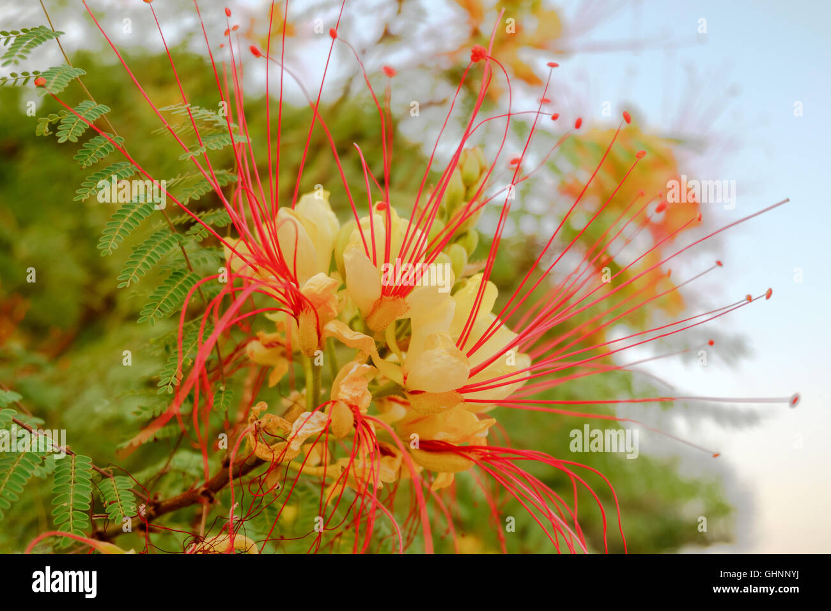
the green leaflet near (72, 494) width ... 0.01 m
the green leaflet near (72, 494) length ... 0.02 m
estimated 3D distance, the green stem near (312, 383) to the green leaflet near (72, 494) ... 0.06 m
